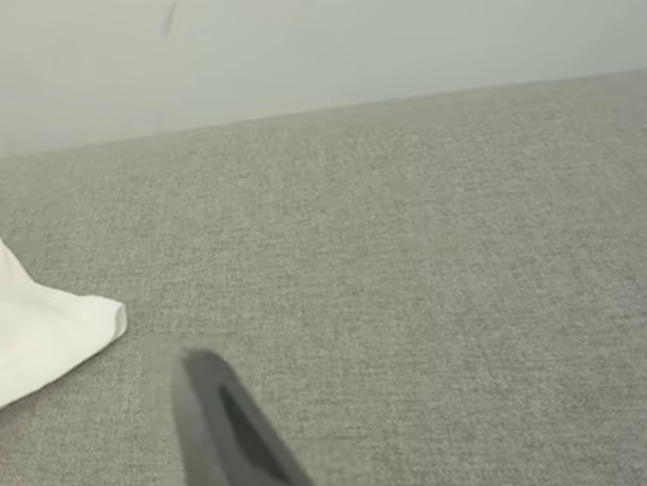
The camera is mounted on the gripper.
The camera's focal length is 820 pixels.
Between the surface at [363, 199] and the surface at [467, 296], how far is it? No need to be exact.
2 inches
Which one is farther, camera-wise: the surface at [634, 412] or the surface at [342, 260]?
The surface at [342, 260]
Compute the norm of the vector from the surface at [525, 448] to the surface at [634, 412]. No need to be exact.
1 inch
Please estimate how far the surface at [522, 323] lies from the surface at [342, 260]. No need to be exact.
2 inches
Need to know how much deeper the surface at [363, 199] is than the surface at [628, 331]. No need to be exact.
2 inches
